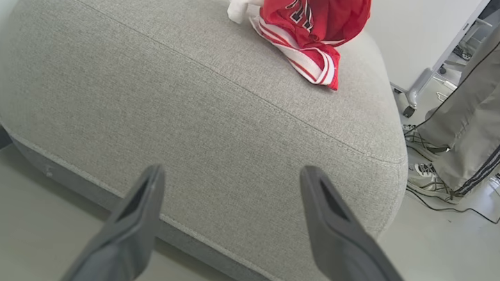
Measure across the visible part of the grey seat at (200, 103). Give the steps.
Real span ≈ 54.6 cm
Endpoints: (16, 6), (397, 208)
Span in pixels = √((397 − 16)² + (208 − 6)²) = 431 px
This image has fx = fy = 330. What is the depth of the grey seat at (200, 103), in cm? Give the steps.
Depth = focal length × real span ÷ span in pixels = 330 × 54.6 ÷ 431 = 41.8 cm
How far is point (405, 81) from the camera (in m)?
1.792
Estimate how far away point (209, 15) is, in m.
0.448
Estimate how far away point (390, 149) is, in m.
0.416
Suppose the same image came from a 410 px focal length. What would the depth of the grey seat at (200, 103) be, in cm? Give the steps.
Depth = focal length × real span ÷ span in pixels = 410 × 54.6 ÷ 431 = 51.9 cm
